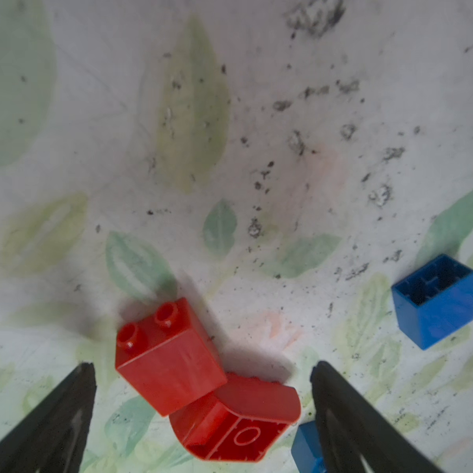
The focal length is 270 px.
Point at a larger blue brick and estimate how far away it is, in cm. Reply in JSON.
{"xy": [436, 294], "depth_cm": 12.5}
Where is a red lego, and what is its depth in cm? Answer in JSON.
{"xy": [165, 355], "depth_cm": 9.5}
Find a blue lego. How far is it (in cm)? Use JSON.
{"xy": [307, 449], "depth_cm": 16.5}
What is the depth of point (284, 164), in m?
0.092
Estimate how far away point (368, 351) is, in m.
0.156
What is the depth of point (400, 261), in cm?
12.9
